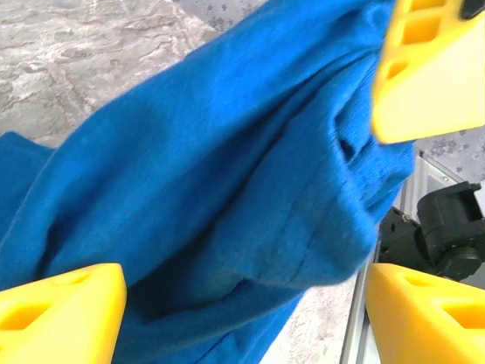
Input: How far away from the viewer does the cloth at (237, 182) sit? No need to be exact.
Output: 9 centimeters
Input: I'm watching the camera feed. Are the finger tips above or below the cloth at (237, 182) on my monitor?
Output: below
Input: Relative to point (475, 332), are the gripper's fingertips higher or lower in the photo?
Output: higher
